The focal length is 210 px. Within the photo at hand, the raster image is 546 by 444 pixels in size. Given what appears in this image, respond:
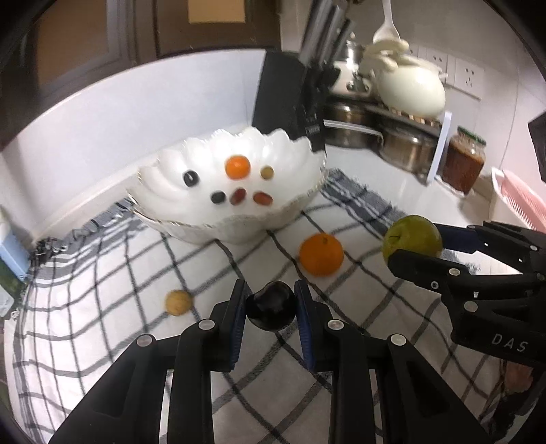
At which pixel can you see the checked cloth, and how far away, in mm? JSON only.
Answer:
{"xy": [102, 290], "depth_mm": 203}

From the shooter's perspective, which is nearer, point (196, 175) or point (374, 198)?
point (374, 198)

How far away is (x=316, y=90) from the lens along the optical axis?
0.291 metres

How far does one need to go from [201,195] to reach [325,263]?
23.0 cm

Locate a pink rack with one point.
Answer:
(519, 202)

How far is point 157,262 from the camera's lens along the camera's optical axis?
23.7cm

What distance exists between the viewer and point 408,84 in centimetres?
25.2

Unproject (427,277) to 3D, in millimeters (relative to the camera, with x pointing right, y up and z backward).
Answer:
(87, -25, -91)

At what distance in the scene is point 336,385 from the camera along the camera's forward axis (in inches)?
1.99

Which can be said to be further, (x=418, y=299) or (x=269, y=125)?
(x=269, y=125)

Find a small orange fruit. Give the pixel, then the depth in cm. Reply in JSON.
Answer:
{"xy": [238, 166], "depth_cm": 33.5}

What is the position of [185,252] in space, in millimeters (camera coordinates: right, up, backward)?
(-107, -25, -249)

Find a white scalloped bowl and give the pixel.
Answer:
(191,225)

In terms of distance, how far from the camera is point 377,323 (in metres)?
0.172

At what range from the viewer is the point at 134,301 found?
0.197 m

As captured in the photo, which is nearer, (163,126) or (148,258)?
(148,258)

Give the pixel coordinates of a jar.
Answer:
(464,164)

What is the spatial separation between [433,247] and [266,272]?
0.165 m

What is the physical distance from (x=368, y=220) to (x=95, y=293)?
1.297 feet

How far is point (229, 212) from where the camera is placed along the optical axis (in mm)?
287

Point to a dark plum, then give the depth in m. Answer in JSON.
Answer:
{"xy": [271, 311], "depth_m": 0.105}

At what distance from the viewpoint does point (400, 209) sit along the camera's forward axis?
0.297 metres

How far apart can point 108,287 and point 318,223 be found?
29.8cm
